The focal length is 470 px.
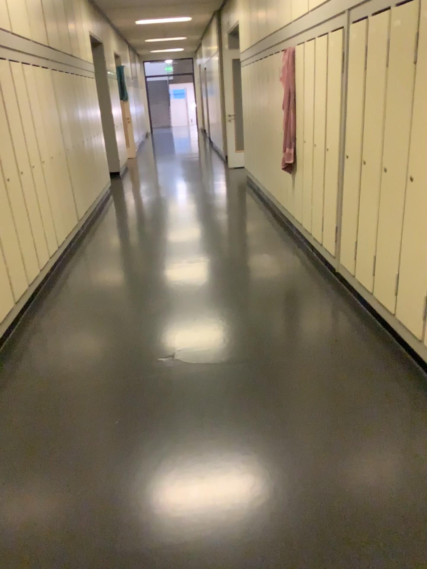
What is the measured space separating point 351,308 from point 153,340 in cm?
133

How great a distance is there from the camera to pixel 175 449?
2.04m

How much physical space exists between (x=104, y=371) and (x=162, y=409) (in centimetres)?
53

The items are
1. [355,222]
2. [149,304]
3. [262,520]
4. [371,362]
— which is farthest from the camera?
[149,304]

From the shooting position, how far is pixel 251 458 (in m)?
1.96

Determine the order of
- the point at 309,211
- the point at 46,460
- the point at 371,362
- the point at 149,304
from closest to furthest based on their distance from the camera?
1. the point at 46,460
2. the point at 371,362
3. the point at 149,304
4. the point at 309,211

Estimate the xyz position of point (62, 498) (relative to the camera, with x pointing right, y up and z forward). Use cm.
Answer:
(-59, -86, 184)

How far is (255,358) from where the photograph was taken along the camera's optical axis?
2.70 m

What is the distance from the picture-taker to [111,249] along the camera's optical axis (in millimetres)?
4770

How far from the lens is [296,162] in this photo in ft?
14.6

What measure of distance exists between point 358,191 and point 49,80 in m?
3.19

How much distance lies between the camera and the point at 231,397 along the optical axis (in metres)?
2.36

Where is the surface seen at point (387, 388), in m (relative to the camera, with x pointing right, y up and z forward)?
(0.87, -0.55, 2.34)

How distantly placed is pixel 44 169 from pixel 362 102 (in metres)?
2.67

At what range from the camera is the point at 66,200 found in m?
4.70

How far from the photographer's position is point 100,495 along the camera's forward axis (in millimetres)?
1835

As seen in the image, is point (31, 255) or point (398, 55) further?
point (31, 255)

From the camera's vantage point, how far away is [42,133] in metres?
4.08

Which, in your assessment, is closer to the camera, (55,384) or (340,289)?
(55,384)

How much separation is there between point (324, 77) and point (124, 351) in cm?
244

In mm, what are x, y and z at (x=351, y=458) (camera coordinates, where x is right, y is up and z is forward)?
(570, -738, 1923)

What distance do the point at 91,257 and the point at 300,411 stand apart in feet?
9.63
